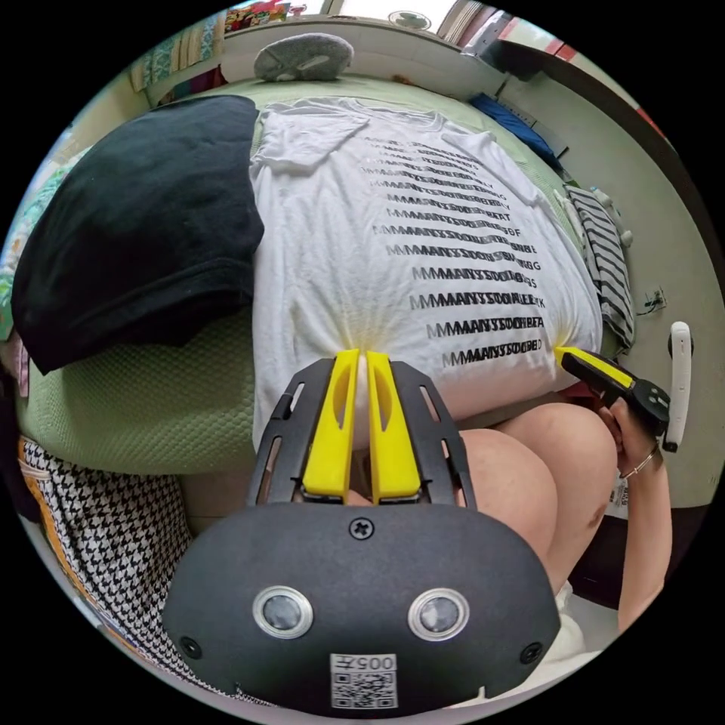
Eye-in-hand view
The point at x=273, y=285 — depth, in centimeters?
14.2 centimeters
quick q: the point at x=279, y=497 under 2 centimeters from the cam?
no
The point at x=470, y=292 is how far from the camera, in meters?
0.174 meters
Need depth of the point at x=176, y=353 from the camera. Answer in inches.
5.1 inches
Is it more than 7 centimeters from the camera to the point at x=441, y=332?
yes
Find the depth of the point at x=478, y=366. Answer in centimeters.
18.0 centimeters
